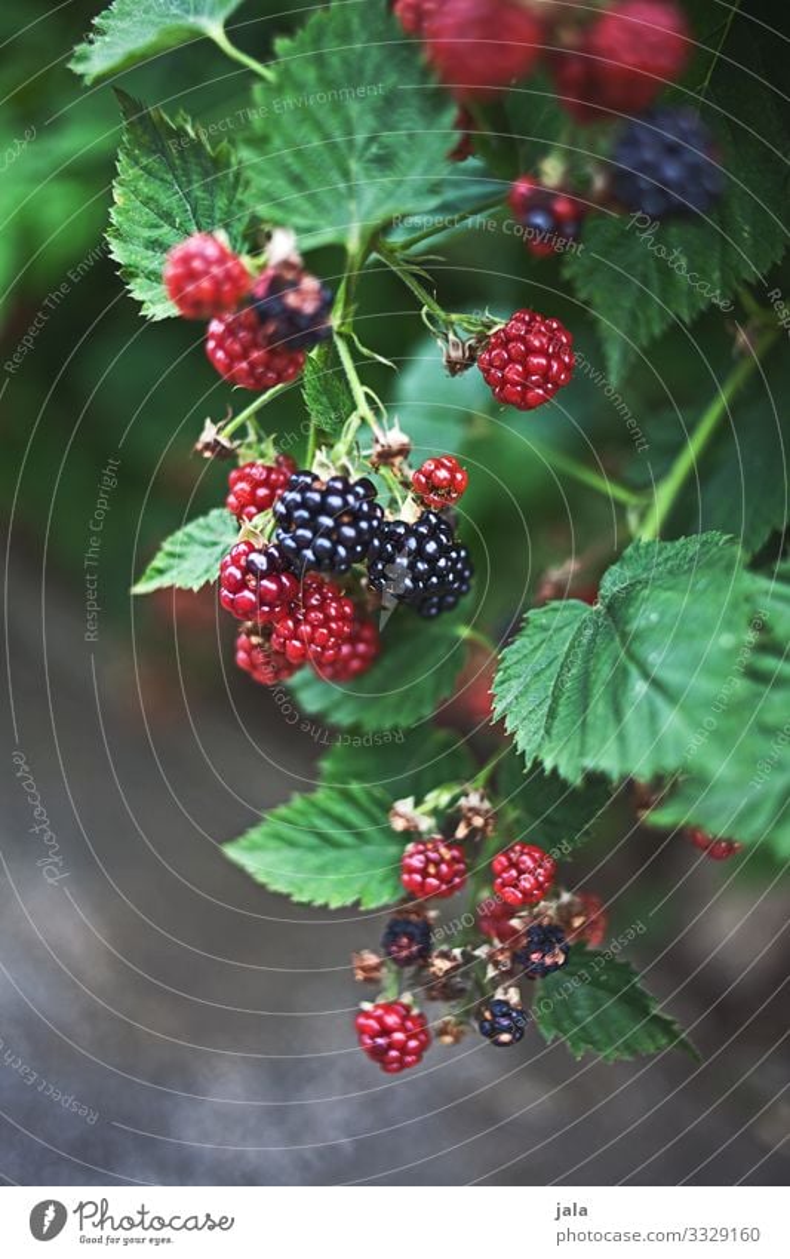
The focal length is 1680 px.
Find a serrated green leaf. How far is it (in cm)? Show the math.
Location: (627, 662)
Edge pixels: (523, 757), (737, 564)
Span in pixels = √((737 - 523)² + (757 - 564)²) = 288 px
Real span ≈ 5.1 cm
Distance = focal length × real span / span in pixels = 1680 × 5.1 / 288 = 29.8 cm
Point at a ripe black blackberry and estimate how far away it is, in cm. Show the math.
Location: (666, 165)
Edge pixels: (617, 144), (722, 189)
Span in pixels = √((722 - 617)² + (189 - 144)²) = 114 px
Real span ≈ 1.9 cm
Distance = focal length × real span / span in pixels = 1680 × 1.9 / 114 = 28.0 cm
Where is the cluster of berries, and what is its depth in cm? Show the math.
Location: (501, 930)
Edge pixels: (392, 1072), (519, 844)
Span in pixels = √((519 - 392)² + (1072 - 844)²) = 261 px
Real span ≈ 5.3 cm
Distance = focal length × real span / span in pixels = 1680 × 5.3 / 261 = 34.1 cm
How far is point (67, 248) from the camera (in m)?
0.415
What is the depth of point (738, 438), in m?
0.369
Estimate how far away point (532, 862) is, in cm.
33.5
